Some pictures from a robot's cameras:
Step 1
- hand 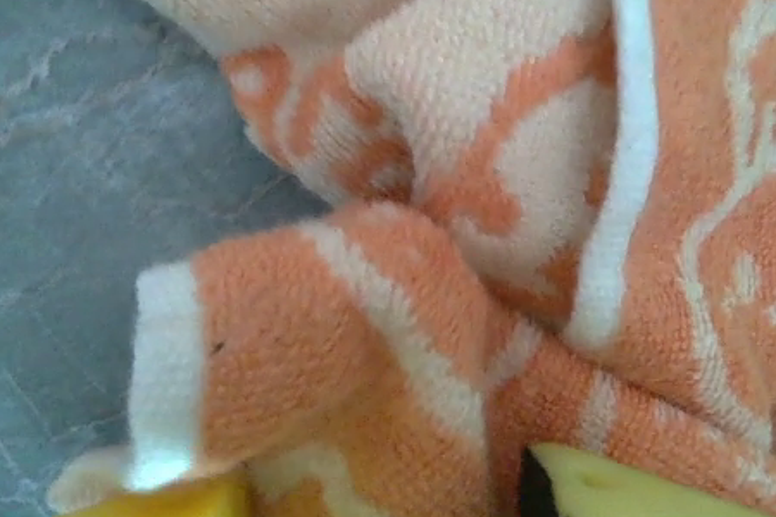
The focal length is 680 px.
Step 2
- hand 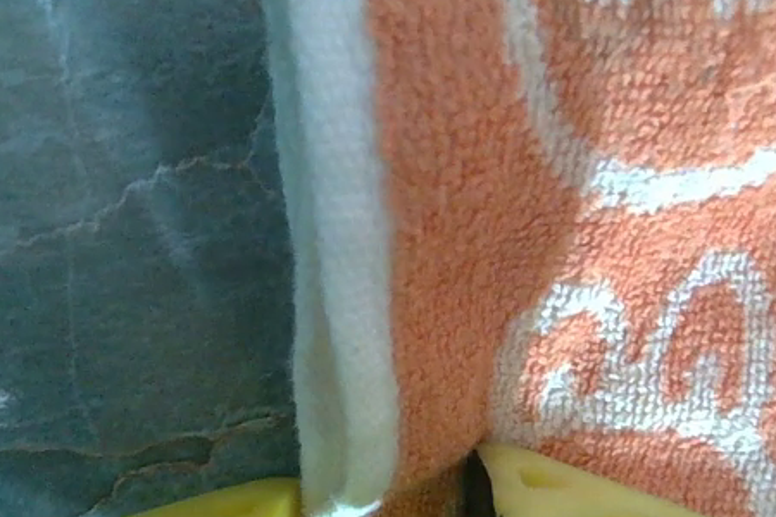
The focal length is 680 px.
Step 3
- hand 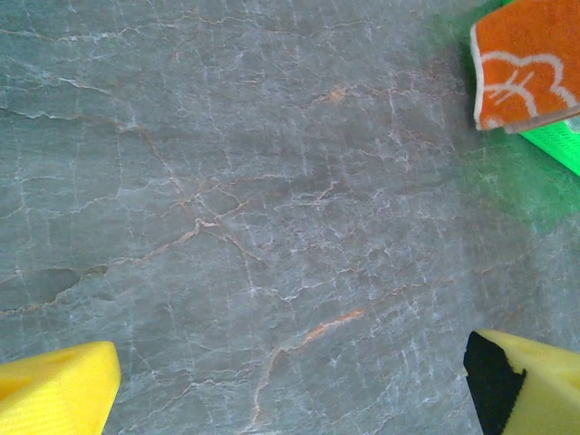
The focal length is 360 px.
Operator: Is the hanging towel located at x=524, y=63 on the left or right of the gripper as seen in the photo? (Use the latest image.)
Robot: right
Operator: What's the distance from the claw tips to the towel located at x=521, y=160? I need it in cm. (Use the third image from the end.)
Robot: 4.8 cm
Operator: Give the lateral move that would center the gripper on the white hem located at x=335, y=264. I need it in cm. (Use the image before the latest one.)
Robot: 0.5 cm to the left
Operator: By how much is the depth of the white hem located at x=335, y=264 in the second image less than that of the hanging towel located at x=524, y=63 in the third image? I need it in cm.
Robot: 26.3 cm
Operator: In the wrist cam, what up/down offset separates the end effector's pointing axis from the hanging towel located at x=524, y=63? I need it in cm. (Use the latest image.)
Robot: 5.8 cm up
